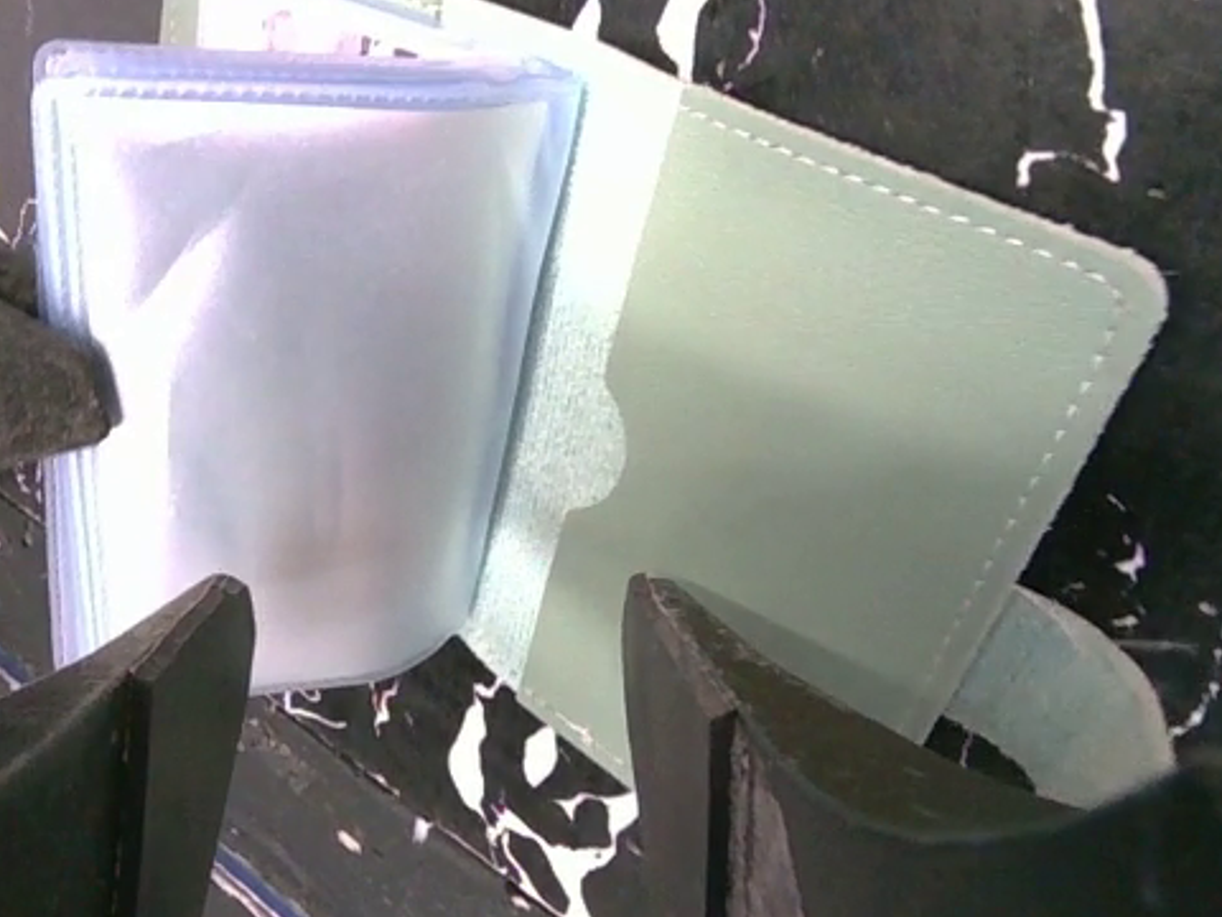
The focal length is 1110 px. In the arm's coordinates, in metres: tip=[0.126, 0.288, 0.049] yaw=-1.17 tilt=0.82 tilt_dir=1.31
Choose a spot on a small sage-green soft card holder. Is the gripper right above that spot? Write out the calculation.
Small sage-green soft card holder: pixel (841, 345)
Where the gripper would land: (565, 522)
Error right in the picture ~ 0.040 m
Error up in the picture ~ 0.036 m
Picture right, in the arm's axes = (cos(yaw), sin(yaw)) = (cos(-1.17), sin(-1.17)) = (0.390, -0.921)
Picture up, in the arm's axes = (-sin(yaw), cos(yaw)) = (0.921, 0.390)
Move = error right * picture right + error up * picture up = 0.040 * (0.390, -0.921) + 0.036 * (0.921, 0.390) = (0.049, -0.023) m
Goal = tip + move = (0.126, 0.288) + (0.049, -0.023) = (0.175, 0.265) m
Length of the move = sqrt(0.049**2 + (-0.023)**2) = 0.054 m
Lined up (within 0.02 m)? 0.054 >= 0.02, so no
